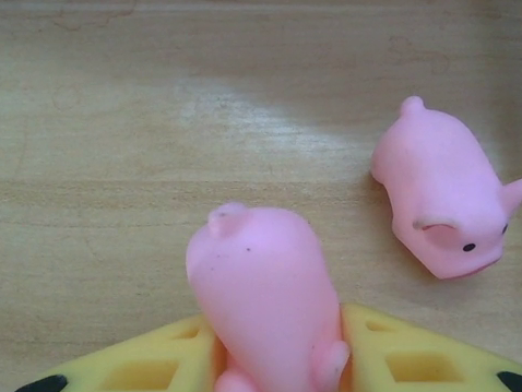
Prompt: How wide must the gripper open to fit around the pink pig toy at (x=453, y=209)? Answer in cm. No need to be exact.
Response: 4 cm

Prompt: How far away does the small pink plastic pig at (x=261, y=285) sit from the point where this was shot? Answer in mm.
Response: 73 mm

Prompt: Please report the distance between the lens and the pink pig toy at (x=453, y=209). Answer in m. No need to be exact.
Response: 0.10 m

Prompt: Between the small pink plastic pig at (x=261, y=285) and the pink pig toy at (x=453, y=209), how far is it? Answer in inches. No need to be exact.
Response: 2 in

